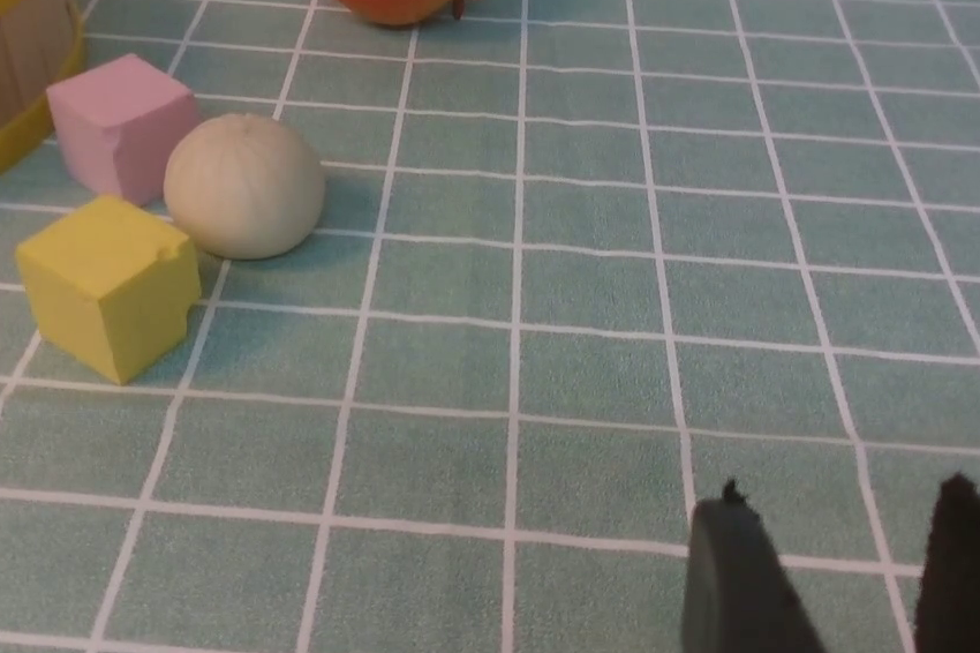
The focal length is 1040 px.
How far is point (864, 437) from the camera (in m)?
0.302
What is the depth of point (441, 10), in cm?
48.2
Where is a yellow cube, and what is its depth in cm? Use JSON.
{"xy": [108, 263], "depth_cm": 29.4}
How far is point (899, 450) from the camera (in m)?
0.299
